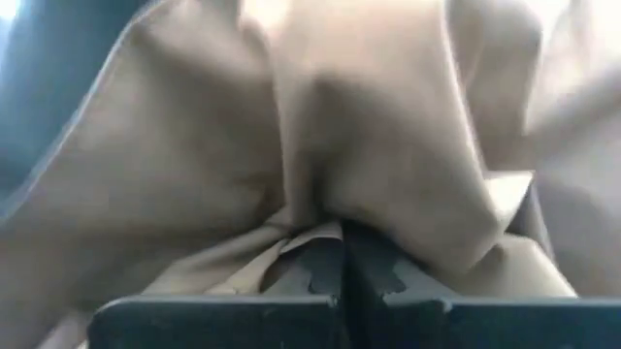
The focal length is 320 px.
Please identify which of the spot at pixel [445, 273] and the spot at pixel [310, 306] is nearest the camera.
spot at pixel [310, 306]
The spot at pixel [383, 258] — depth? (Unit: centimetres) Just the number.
7.4
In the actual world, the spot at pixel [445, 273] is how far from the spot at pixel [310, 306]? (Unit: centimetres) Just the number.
7.1
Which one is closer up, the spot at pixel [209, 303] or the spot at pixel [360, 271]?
spot at pixel [209, 303]
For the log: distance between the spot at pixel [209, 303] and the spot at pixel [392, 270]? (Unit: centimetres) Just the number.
4.4
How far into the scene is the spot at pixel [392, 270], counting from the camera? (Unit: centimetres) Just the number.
6.8
